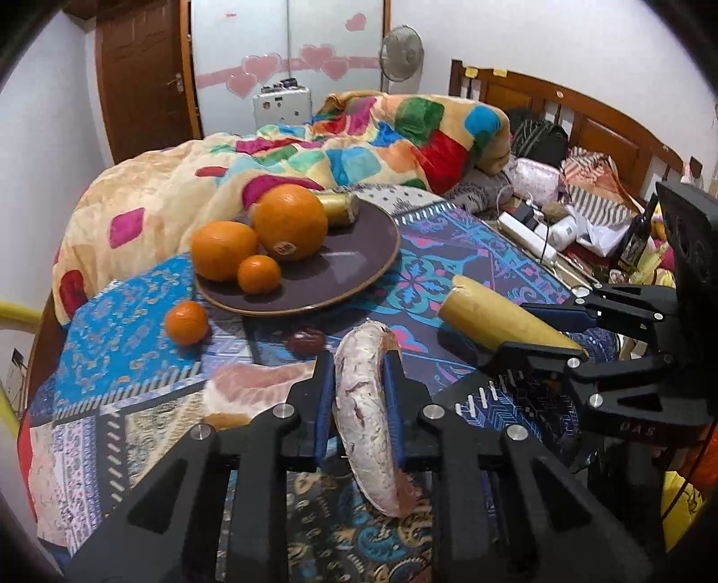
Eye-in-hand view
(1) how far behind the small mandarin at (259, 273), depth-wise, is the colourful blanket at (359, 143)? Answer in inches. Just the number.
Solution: 17.5
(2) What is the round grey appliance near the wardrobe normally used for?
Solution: Blowing air to cool people
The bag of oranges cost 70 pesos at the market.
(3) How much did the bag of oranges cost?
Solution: 70 pesos
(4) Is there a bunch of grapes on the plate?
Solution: No, there are no grapes on the plate.
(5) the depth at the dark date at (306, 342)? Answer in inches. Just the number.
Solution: 7.0
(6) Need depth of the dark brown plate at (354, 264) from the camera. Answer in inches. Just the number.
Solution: 9.2
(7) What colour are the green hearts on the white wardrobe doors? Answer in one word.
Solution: Pink
